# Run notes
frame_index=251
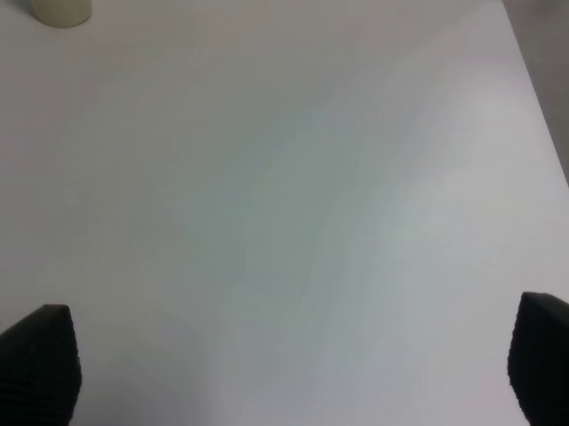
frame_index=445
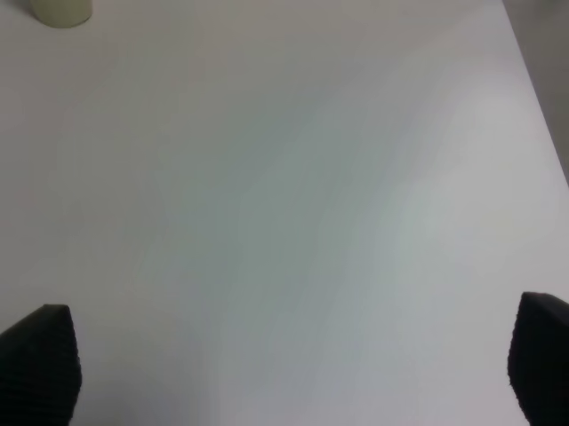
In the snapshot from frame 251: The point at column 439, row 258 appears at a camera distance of 15.4 inches.
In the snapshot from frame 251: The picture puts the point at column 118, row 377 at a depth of 12.5 inches.
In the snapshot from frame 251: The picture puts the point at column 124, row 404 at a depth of 12.1 inches.
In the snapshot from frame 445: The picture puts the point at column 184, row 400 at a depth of 12.3 inches.
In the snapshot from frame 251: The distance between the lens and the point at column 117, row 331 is 13.1 inches.
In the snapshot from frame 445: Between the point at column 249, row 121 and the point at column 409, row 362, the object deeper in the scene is the point at column 249, row 121.
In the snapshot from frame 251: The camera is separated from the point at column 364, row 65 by 20.5 inches.
